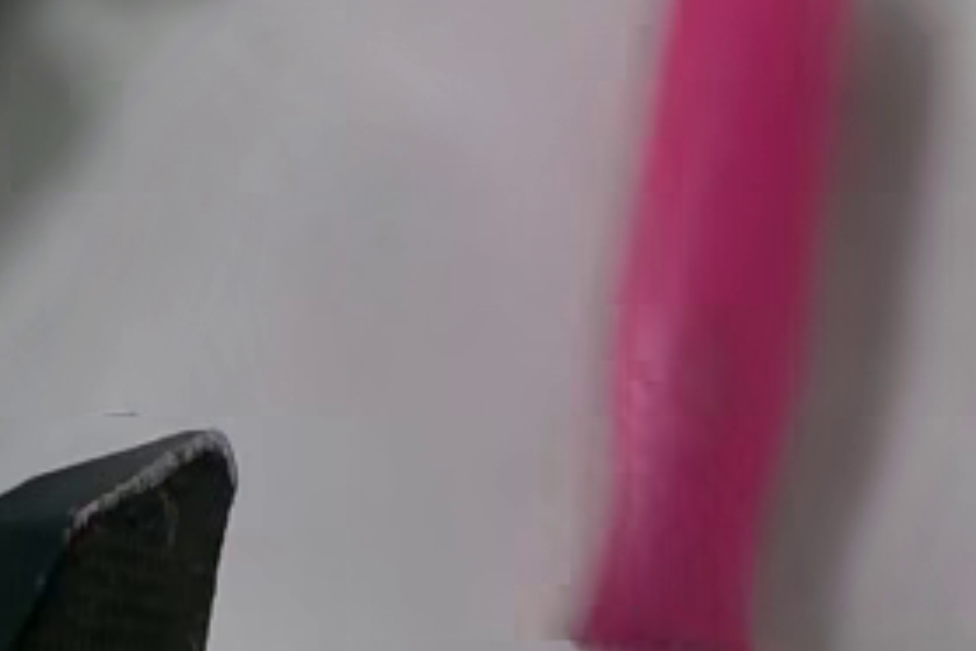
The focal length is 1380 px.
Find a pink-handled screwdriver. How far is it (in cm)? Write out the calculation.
Position in the image: (722, 253)
Endpoints: (607, 525), (756, 546)
Apparent span = sqrt((756 - 607)**2 + (546 - 525)**2) = 150 px
Actual span ~ 1.4 cm
Distance = focal length * actual span / apparent span = 1380 * 1.4 / 150 = 12.9 cm
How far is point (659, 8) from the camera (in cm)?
15.3
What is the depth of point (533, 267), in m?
0.15
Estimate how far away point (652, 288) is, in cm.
13.7
